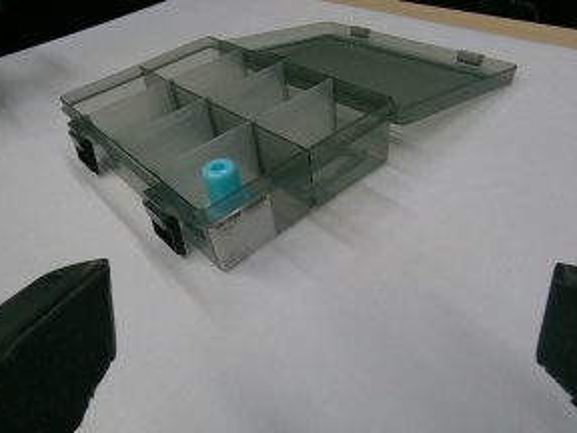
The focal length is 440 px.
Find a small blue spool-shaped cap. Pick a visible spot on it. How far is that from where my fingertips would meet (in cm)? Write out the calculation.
Where the fingertips would meet: at (316, 265), depth ≈ 11.2 cm
Small blue spool-shaped cap: at (221, 179), depth ≈ 21.7 cm
Forward = object depth − fingertip depth = 21.7 − 11.2 = 10.5 cm
Right of the fingertips ≈ -3.9 cm
Down from the fingertips ≈ -3.7 cm
Straight-line distance = √(forward² + right² + down²) = √(10.5² + (-3.9)² + (-3.7)²) = 11.8 cm
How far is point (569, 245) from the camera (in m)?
0.20
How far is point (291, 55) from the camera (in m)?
0.40
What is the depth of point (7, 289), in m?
0.23
